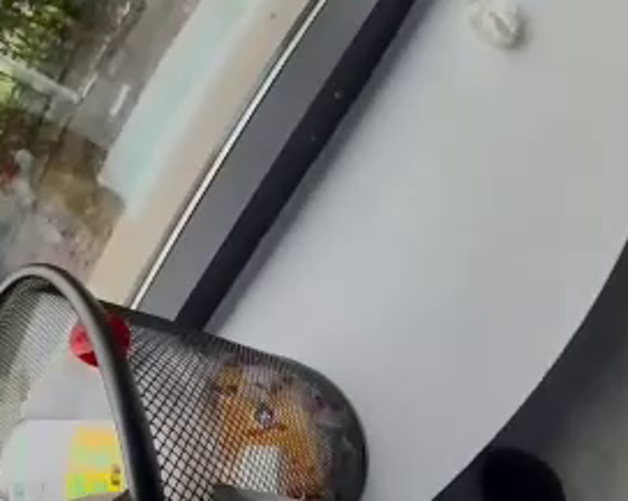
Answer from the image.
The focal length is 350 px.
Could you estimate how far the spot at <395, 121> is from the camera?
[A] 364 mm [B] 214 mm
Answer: A
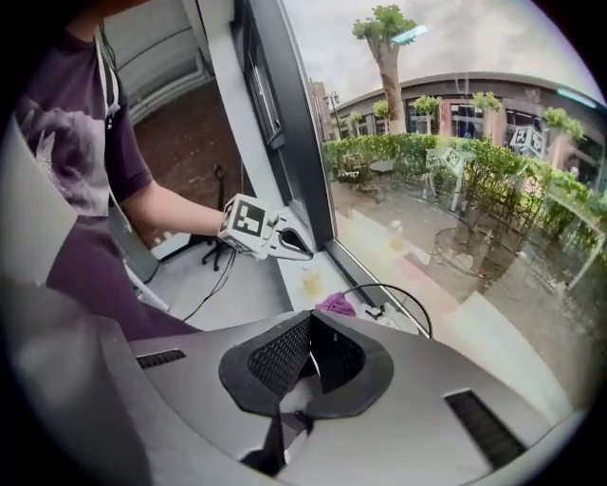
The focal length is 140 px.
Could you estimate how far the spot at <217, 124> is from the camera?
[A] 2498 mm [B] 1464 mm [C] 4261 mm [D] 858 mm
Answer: B
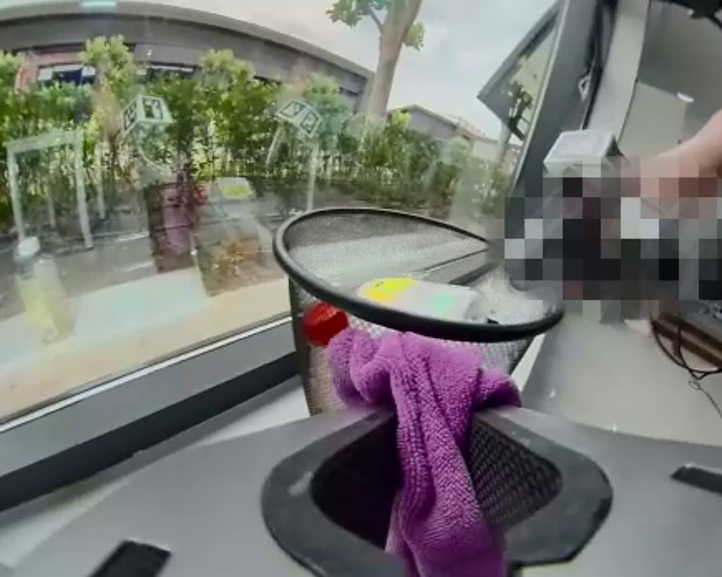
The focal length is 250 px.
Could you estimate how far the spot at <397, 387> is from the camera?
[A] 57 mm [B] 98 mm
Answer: B
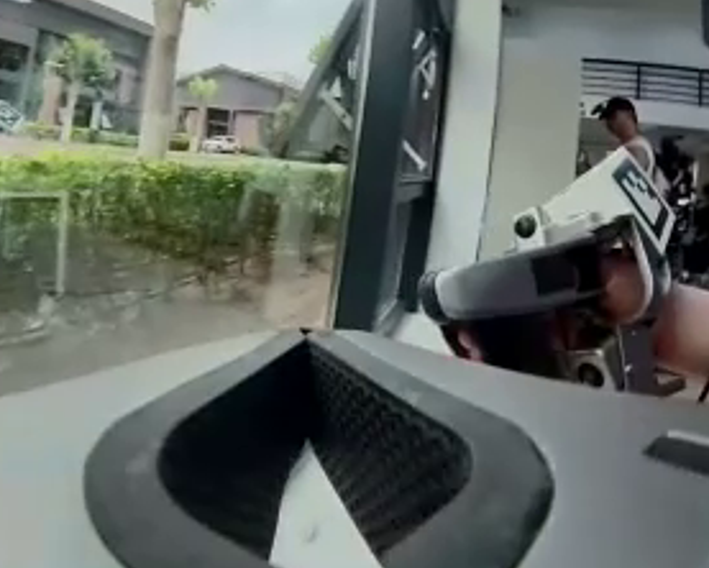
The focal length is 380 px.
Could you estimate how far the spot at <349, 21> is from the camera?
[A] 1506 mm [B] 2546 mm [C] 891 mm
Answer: C
